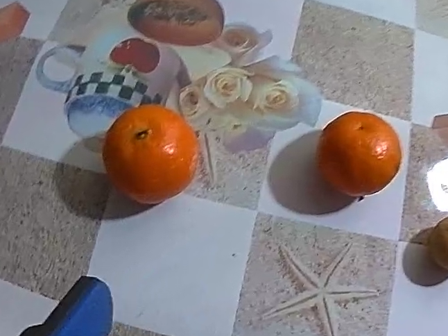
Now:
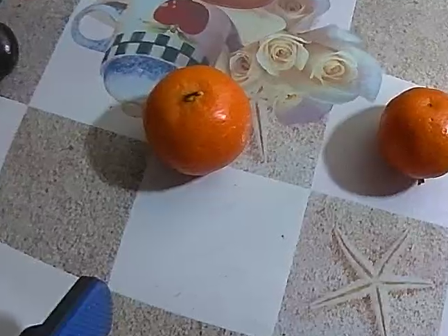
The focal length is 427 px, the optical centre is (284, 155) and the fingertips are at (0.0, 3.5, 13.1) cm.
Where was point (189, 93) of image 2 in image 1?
[140, 132]
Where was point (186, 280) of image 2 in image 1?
[149, 297]
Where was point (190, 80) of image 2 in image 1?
[141, 119]
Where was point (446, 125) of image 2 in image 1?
[376, 146]
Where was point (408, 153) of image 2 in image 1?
[342, 174]
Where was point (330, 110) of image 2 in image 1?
[273, 136]
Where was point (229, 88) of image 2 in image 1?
[176, 124]
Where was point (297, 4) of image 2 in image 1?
[241, 38]
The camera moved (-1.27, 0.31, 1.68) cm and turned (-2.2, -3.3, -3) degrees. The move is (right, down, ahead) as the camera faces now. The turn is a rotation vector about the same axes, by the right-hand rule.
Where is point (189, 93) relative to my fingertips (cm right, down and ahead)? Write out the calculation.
Match in image 1: (140, 132)
Lens distortion: too large to triangulate
Estimated depth ~ 14.1 cm
Right of the camera = (x - centre x) * depth / focal length = (189 - 284) * 14.1 / 427 = -3.1 cm
Down from the camera = (y - centre y) * depth / focal length = (93 - 155) * 14.1 / 427 = -2.0 cm
From the fingertips = (right, down, depth) - fingertips = (-3.1, -2.0, 14.1) - (0.0, 3.5, 13.1) = (-3.1, -5.5, 1.0) cm
If I closed now, would that point be between the fingertips? no
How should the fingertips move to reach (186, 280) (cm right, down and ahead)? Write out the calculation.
Match in image 1: (149, 297)
Lens distortion: too large to triangulate
Estimated depth ~ 15.5 cm
Right of the camera ~ -3.7 cm
Down from the camera ~ 4.8 cm
From the fingertips = (right, down, depth) - fingertips = (-3.7, 4.8, 15.5) - (0.0, 3.5, 13.1) = (-3.7, 1.3, 2.4) cm
If I closed now, would that point be between the fingertips? no
